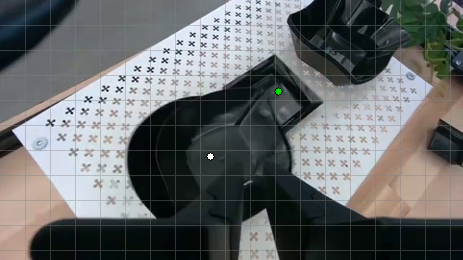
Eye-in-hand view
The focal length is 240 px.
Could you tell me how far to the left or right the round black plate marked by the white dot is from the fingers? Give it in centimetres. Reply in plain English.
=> Roughly 3 centimeters to the left.
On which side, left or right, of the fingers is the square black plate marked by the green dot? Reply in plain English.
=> Right, no doubt.
